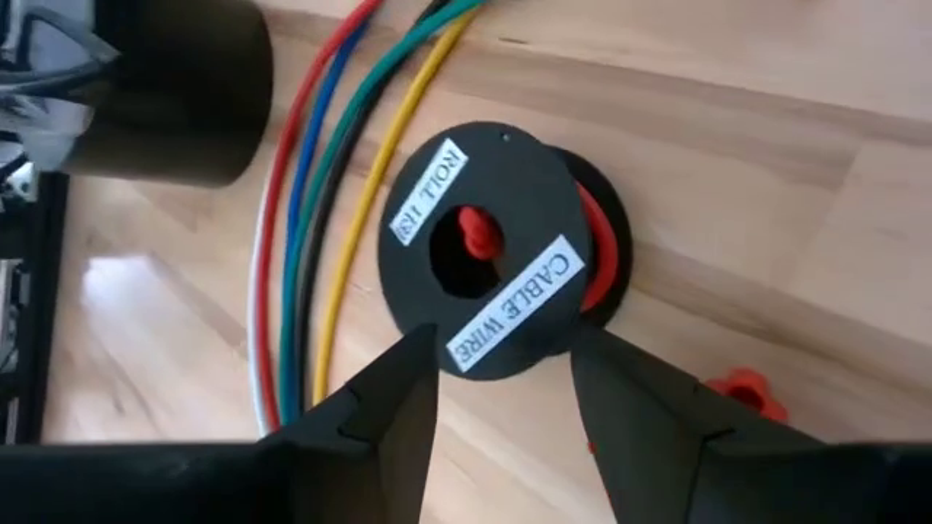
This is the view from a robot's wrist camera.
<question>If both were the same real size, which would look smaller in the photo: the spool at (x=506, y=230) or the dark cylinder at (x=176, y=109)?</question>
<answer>The dark cylinder.</answer>
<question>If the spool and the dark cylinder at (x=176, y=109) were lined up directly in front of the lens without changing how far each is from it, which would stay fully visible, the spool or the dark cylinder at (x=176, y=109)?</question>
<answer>The spool.</answer>
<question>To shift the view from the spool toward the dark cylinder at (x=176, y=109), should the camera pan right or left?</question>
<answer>Left.</answer>
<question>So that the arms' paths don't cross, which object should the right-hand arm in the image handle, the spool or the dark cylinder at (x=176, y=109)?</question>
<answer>The spool.</answer>
